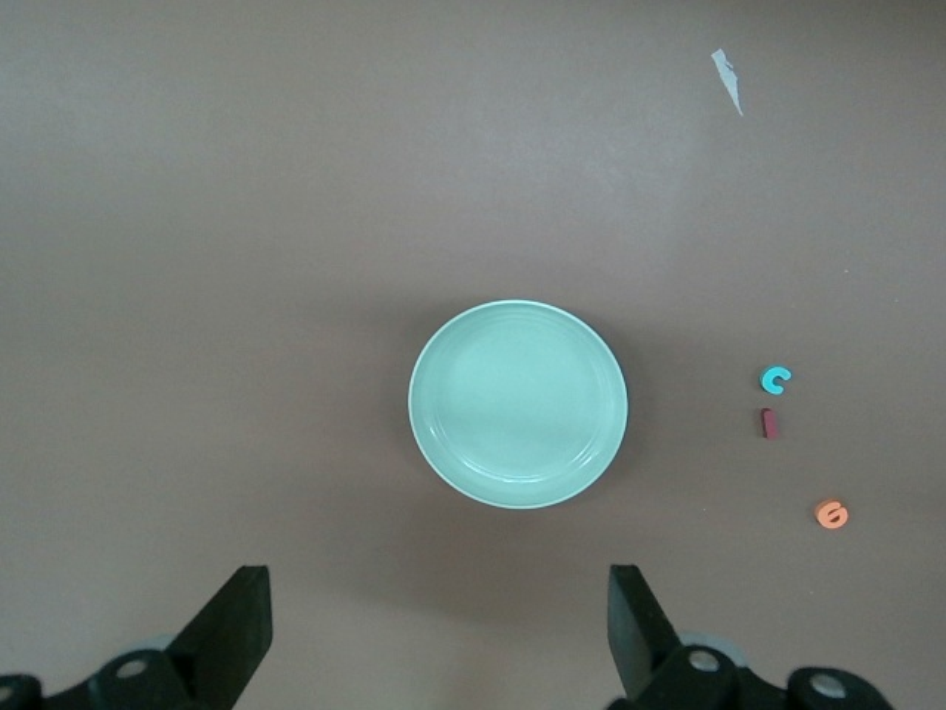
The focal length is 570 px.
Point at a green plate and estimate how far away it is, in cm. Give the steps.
Position in the image: (518, 398)
Endpoints: (442, 328), (594, 480)
Apparent span = √((594 - 442)² + (480 - 328)²) = 215 px
Physical span ≈ 19.7 cm
Distance = focal length × physical span / apparent span = 570 × 19.7 / 215 = 52.2 cm
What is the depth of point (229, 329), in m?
0.565
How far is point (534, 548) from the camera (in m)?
0.575
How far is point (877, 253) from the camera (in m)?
0.472
